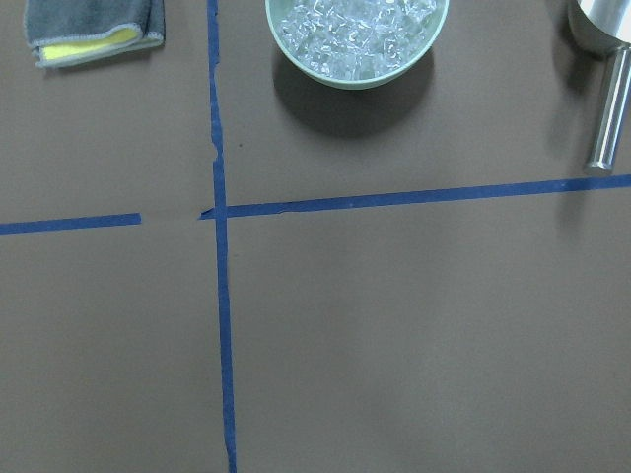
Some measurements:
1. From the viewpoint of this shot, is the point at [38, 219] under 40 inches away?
yes
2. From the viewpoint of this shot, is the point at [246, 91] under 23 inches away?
yes
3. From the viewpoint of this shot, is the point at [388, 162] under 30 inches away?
yes
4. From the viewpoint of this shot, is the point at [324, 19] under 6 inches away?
no
